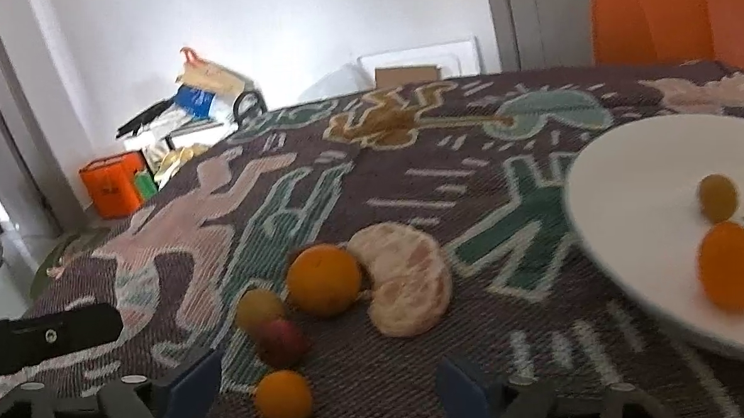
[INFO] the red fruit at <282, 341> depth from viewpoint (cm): 21.8
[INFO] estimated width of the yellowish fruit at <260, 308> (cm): 2.7
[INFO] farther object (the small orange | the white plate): white plate
